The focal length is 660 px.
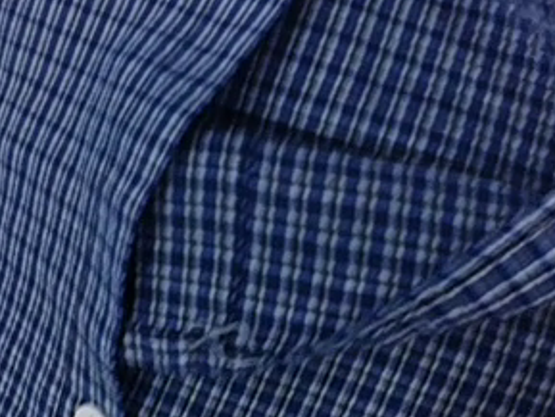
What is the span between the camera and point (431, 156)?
15.2 centimetres

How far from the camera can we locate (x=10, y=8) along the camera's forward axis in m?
0.190

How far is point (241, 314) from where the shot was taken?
14.9 centimetres

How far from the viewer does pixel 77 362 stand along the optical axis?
16.3 centimetres

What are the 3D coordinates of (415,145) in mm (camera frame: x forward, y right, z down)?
(153, 33, -15)

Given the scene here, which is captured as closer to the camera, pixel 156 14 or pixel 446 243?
pixel 446 243

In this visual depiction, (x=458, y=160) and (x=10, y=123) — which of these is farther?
(x=10, y=123)

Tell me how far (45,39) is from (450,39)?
115 mm

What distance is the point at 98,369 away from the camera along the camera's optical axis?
0.158 m

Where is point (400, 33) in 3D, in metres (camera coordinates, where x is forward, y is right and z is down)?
(0.157, 0.030, -0.044)

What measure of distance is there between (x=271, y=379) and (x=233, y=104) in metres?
0.067

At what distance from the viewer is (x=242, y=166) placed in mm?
151

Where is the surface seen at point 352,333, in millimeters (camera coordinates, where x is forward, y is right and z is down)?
(147, 17, 28)

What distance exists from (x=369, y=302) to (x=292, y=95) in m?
0.053

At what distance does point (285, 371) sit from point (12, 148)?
0.106 metres

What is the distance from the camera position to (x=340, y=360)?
149mm

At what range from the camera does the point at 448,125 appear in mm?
153

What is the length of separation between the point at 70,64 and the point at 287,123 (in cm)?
6.8

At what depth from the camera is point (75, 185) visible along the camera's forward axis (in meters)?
0.170

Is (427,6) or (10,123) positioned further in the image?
(10,123)
